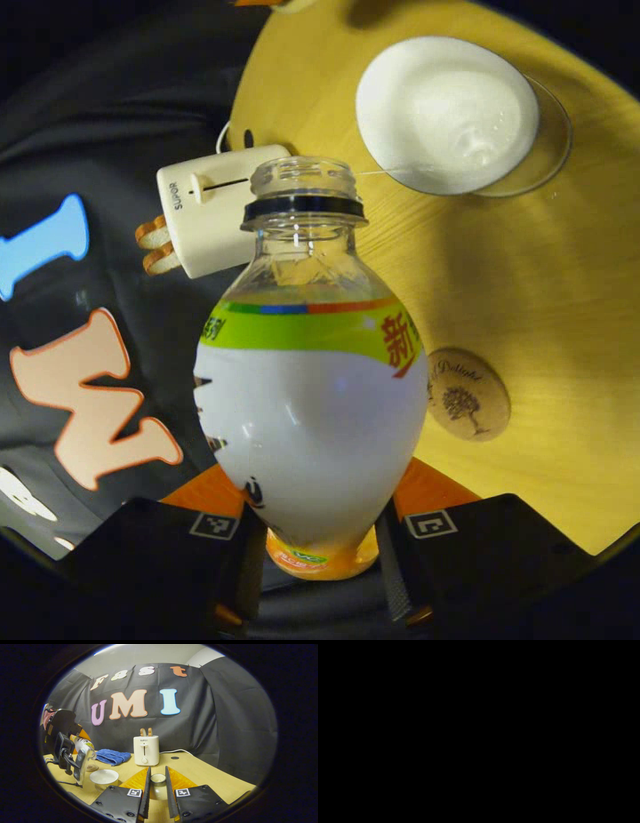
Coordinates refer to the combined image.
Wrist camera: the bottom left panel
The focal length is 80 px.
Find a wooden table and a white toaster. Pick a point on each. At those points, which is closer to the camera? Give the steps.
Wooden table: pixel (199, 773), depth ≈ 29.1 cm
White toaster: pixel (146, 750), depth ≈ 42.0 cm
Compare the depths: 29.1 < 42.0
Answer: wooden table
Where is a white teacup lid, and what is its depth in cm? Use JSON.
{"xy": [158, 787], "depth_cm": 9.8}
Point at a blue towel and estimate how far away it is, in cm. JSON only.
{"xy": [112, 756], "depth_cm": 43.0}
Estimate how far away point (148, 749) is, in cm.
42.0
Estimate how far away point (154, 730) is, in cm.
73.4
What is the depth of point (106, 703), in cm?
67.8
